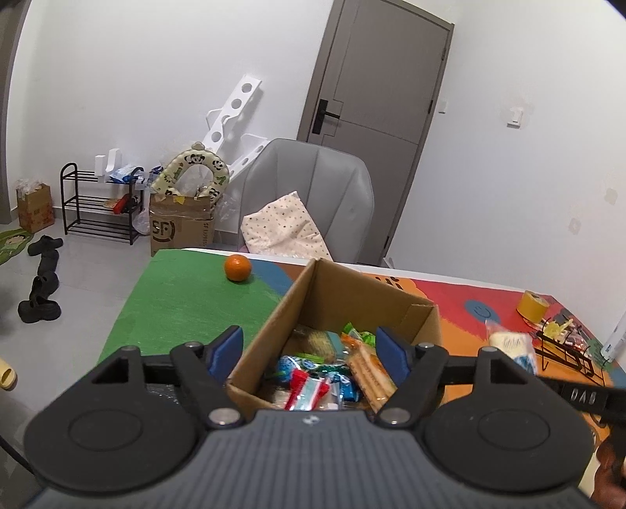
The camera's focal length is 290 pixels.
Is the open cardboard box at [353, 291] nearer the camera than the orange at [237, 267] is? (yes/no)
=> yes
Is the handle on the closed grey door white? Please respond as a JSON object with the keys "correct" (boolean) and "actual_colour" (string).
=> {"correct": false, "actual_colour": "black"}
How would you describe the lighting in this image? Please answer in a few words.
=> Bright, fairly even indoor lighting.
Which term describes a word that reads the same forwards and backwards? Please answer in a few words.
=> A palindrome.
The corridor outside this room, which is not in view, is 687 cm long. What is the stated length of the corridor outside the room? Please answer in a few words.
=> 687 cm.
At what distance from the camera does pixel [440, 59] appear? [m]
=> ~1.586 metres
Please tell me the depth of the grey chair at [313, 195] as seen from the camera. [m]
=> ~1.090 metres
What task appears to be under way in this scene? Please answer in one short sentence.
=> A gripper appears to be packing or unpacking packaged items at a cardboard box on a table.
